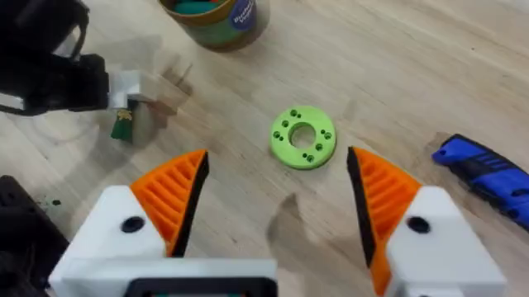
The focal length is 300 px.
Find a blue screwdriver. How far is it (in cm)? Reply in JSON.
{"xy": [484, 168], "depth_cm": 33.7}
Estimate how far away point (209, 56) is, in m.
0.497
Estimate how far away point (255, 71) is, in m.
0.472
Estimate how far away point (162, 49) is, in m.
0.521
